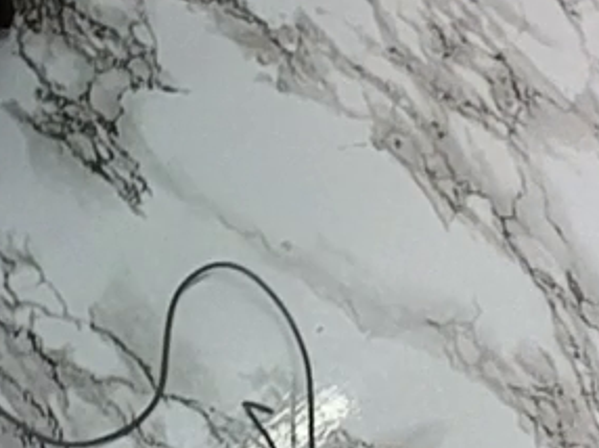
[request] is the spot at (369, 323) further away than 58 centimeters from cam
(yes/no)
[reply] no
[request] Depth to the spot at (355, 243), please. Roughly is fine.
[reply] That's 27 centimeters.
[request] How far does the spot at (162, 13) lie from the point of view of this shot? Roughly is fine.
[reply] About 30 centimeters from the camera.
[request] How much distance lies between the spot at (89, 317) and the spot at (355, 243), point to point? Roughly is fine.
[reply] Somewhere around 10 centimeters.
[request] What's the range from the camera to the spot at (153, 197)? Roughly is fine.
[reply] Around 26 centimeters.
[request] At what distance from the camera does the spot at (287, 162) appear? Roughly is fine.
[reply] Roughly 28 centimeters.
